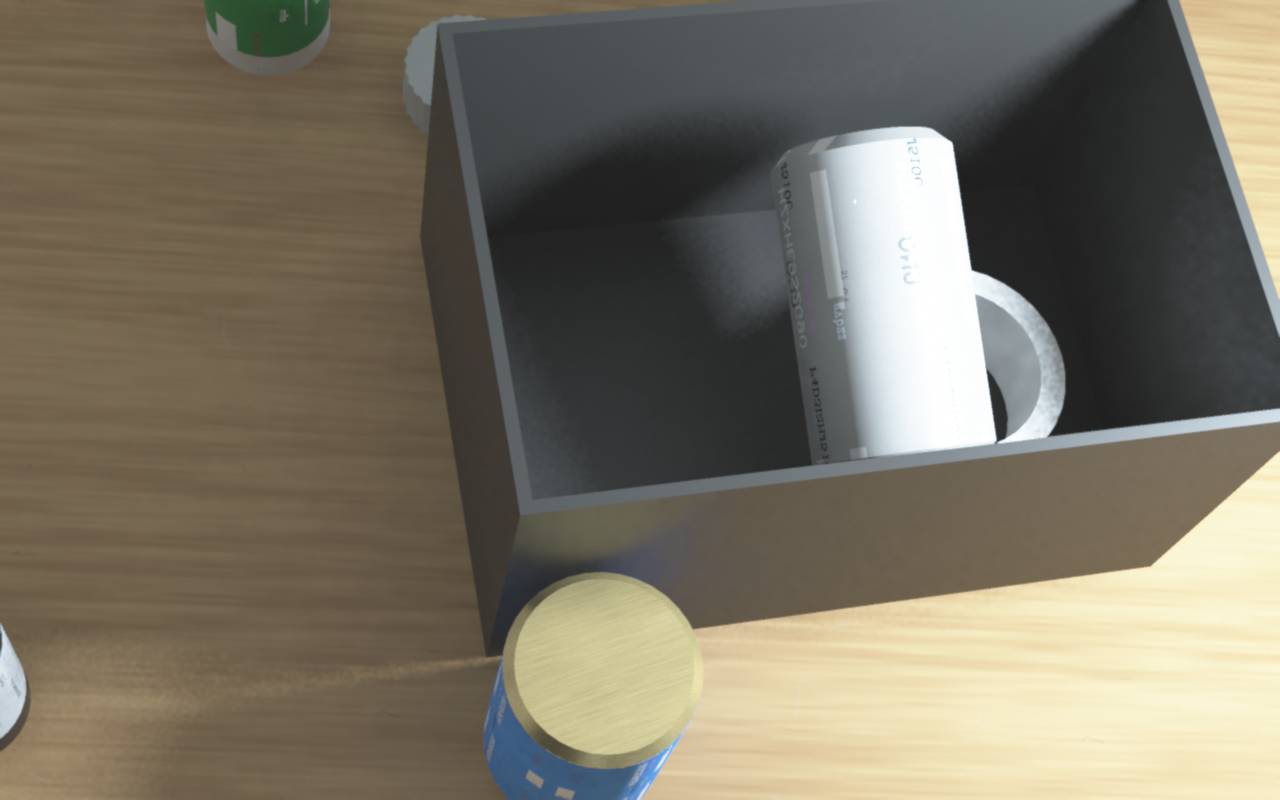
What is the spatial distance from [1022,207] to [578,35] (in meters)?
0.28

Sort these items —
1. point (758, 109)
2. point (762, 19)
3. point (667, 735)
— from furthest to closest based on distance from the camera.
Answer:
1. point (758, 109)
2. point (762, 19)
3. point (667, 735)

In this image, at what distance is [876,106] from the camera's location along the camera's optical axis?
0.87 metres

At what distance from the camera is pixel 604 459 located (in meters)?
0.88

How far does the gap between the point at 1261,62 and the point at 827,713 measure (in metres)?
0.42

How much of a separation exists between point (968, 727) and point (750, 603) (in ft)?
0.36

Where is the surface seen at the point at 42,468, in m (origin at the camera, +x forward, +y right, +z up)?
(0.849, -0.251, -0.029)

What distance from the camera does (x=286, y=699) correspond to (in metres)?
0.82

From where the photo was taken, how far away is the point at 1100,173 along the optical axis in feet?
2.94

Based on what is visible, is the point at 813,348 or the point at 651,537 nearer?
the point at 651,537

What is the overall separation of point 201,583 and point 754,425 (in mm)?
250

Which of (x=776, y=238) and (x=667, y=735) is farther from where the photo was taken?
(x=776, y=238)

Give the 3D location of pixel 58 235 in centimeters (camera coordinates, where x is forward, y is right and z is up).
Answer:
(89.3, -25.7, 7.3)

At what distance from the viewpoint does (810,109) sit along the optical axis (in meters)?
0.86

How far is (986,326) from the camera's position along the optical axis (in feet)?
2.96

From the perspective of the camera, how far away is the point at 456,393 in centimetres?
84.1

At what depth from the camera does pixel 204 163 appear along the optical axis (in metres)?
0.92
